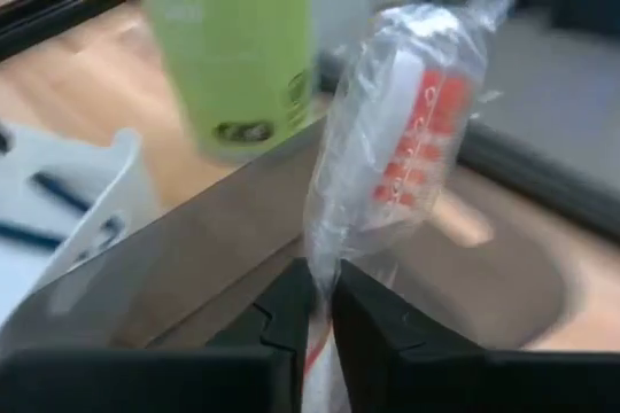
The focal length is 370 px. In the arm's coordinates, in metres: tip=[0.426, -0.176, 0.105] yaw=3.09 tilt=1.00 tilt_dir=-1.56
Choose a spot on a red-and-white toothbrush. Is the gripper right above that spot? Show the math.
Red-and-white toothbrush: at (409, 104)
Spot straight below the gripper: (327, 271)
Offset right in the image ≈ 0.020 m
Offset up in the image ≈ 0.019 m
Image right, in the arm's axes = (cos(yaw), sin(yaw)) = (cos(3.09), sin(3.09)) = (-0.999, 0.052)
Image up, in the arm's axes = (-sin(yaw), cos(yaw)) = (-0.052, -0.999)
Move = offset right * image right + offset up * image up = 0.020 * (-0.999, 0.052) + 0.019 * (-0.052, -0.999) = (-0.021, -0.018) m
New position = tip + move = (0.426, -0.176) + (-0.021, -0.018) = (0.405, -0.194) m
Distance to move = sqrt((-0.021)^2 + (-0.018)^2) = 0.028 m
Lined up (within 0.02 m)? 0.028 >= 0.02, so no
